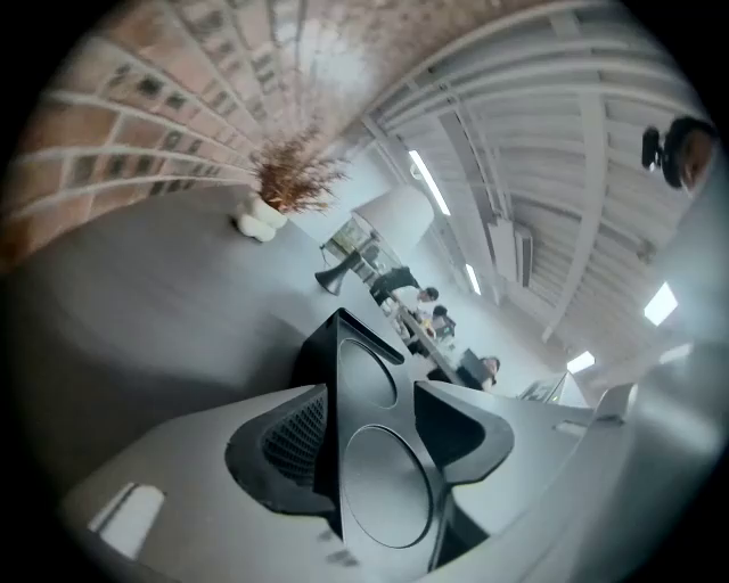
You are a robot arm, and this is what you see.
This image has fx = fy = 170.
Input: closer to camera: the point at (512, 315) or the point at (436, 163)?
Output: Checking the point at (512, 315) against the point at (436, 163), the one with less depth is the point at (436, 163).
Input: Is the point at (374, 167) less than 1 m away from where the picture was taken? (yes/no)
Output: no
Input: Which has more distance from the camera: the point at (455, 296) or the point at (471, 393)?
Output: Of the point at (471, 393) and the point at (455, 296), the one farther from the camera is the point at (455, 296).
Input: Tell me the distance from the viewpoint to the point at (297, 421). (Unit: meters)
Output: The depth at the point at (297, 421) is 0.07 m.
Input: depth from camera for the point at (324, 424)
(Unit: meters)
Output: From where the picture was taken, the point at (324, 424) is about 0.10 m away.
